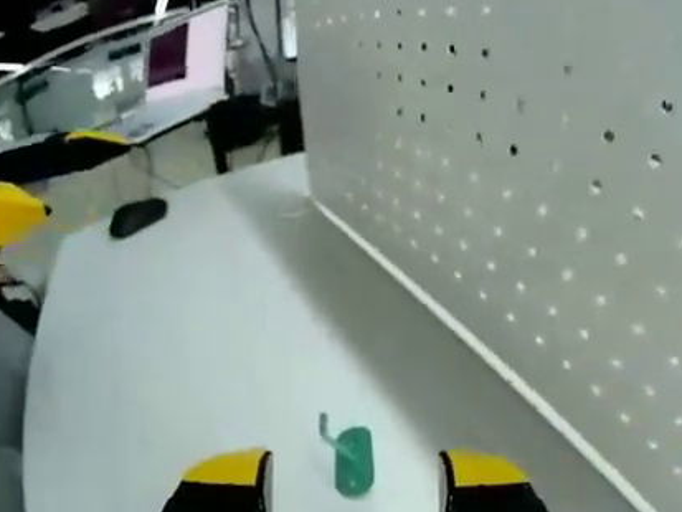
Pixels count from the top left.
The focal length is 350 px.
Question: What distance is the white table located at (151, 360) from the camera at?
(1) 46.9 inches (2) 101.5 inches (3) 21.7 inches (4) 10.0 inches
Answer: (4)

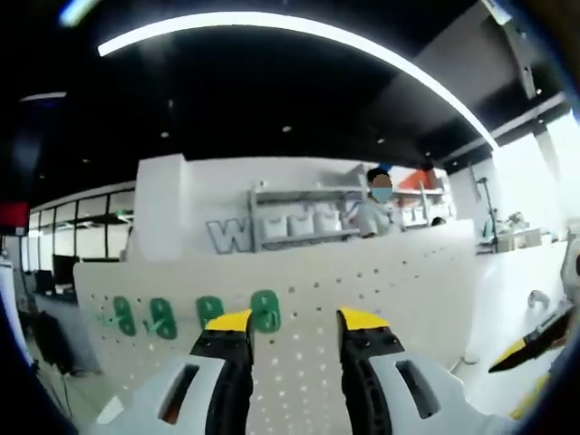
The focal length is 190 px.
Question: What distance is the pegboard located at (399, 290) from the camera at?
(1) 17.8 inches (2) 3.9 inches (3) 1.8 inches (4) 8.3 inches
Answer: (4)

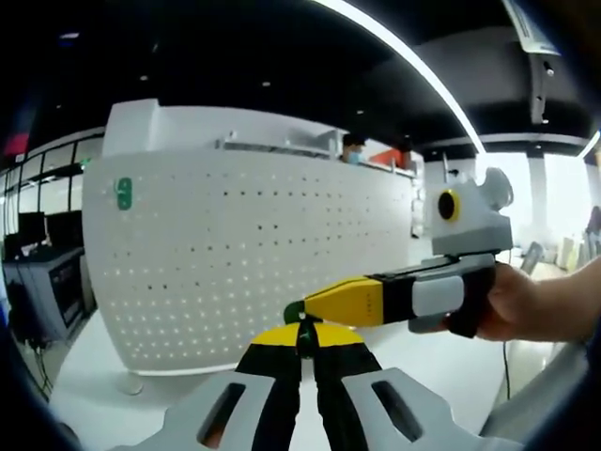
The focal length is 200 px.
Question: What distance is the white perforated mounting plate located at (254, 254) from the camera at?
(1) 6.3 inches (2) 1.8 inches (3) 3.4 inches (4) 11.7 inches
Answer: (4)

